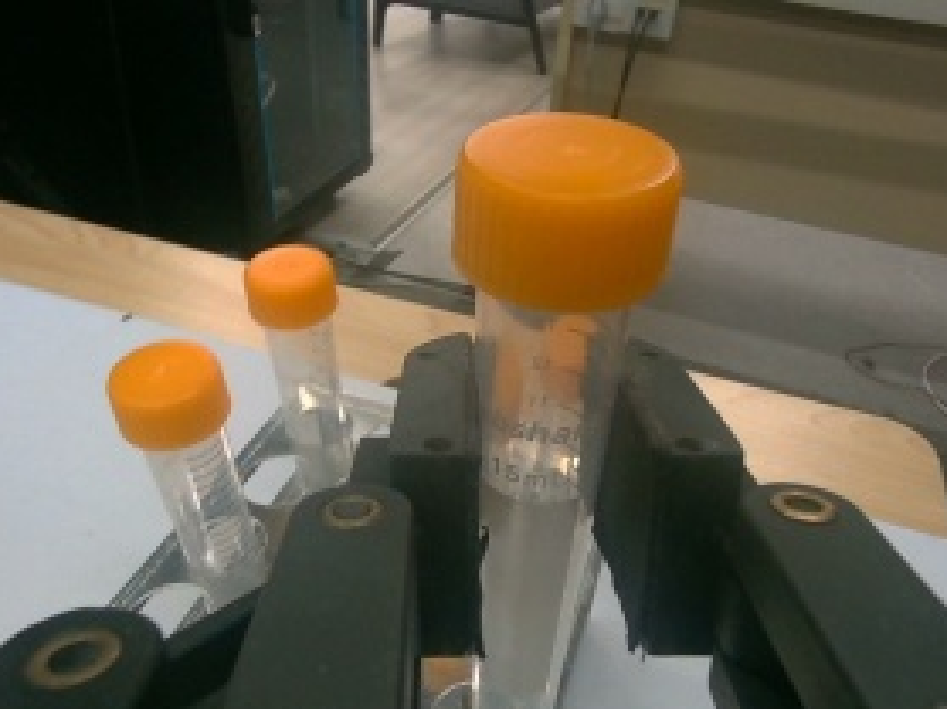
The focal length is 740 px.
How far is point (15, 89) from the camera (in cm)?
138.2
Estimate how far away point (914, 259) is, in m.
2.034
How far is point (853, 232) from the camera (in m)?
1.296
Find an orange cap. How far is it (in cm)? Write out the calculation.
Location: (168, 398)
Edges: (118, 412), (221, 377)
Span in the image = sqrt((221 - 118)**2 + (412 - 377)**2) = 109 px
Real span ~ 1.9 cm
Depth = focal length * real span / span in the image = 740 * 1.9 / 109 = 12.9 cm
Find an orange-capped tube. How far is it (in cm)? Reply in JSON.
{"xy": [290, 279], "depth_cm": 16.9}
